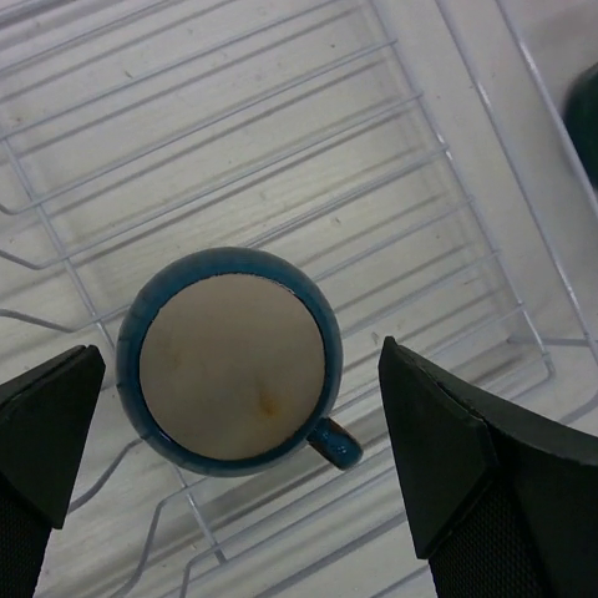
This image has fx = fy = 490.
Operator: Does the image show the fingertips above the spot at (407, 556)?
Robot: yes
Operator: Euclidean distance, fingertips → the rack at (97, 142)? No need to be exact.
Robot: 16 cm
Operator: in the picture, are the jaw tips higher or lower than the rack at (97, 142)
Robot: lower
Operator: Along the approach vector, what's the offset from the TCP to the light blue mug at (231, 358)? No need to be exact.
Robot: 1 cm
